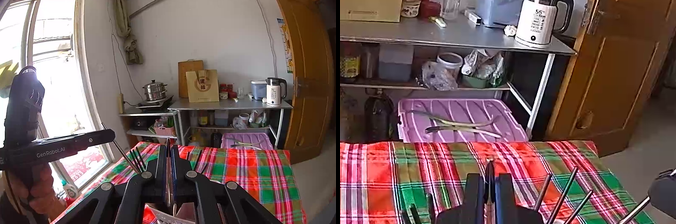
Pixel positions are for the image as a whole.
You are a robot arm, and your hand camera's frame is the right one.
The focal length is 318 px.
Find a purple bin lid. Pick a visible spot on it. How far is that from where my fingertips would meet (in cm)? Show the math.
Where the fingertips would meet: at (490, 183), depth ≈ 13.1 cm
Purple bin lid: at (477, 109), depth ≈ 151.8 cm
Forward = object depth − fingertip depth = 151.8 − 13.1 = 138.7 cm
Right of the fingertips ≈ -6.7 cm
Down from the fingertips ≈ 0.7 cm
Total distance = √(forward² + right² + down²) = √(138.7² + (-6.7)² + 0.7²) = 138.9 cm
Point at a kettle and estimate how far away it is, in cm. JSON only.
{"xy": [541, 16], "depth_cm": 121.0}
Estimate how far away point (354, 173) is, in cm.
48.5
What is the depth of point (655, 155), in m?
2.150
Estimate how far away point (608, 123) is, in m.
1.805
